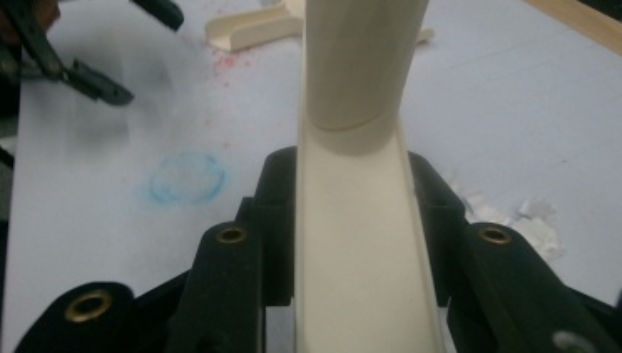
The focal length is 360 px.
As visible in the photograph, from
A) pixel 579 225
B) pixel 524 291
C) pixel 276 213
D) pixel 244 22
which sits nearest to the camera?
pixel 524 291

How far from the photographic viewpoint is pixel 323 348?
0.064 meters

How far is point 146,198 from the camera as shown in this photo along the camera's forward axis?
0.756 ft

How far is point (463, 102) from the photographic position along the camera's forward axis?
11.21 inches

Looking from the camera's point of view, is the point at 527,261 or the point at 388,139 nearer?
the point at 527,261

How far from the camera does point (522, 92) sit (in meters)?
0.292

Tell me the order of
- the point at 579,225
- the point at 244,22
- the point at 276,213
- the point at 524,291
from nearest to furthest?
the point at 524,291, the point at 276,213, the point at 579,225, the point at 244,22

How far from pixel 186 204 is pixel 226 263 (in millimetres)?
174

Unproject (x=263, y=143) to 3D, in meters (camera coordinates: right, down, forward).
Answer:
(-0.034, -0.024, 0.259)

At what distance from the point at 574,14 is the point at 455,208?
0.463 meters

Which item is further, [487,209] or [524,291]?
[487,209]

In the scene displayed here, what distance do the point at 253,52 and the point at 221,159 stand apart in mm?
128

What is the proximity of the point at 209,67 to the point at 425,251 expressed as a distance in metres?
0.287

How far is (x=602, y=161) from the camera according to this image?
0.247m

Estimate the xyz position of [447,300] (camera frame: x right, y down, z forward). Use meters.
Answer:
(0.029, 0.026, 0.077)

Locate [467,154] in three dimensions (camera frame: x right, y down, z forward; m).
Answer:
(0.109, -0.015, 0.251)

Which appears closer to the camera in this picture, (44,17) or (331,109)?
(331,109)

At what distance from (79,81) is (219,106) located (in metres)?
0.094

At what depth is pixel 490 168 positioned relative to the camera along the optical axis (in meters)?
0.244

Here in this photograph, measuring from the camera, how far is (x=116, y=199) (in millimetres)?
230

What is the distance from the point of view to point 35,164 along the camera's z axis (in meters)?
0.249

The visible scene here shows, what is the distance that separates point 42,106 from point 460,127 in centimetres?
32.5

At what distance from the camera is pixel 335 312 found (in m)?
0.068
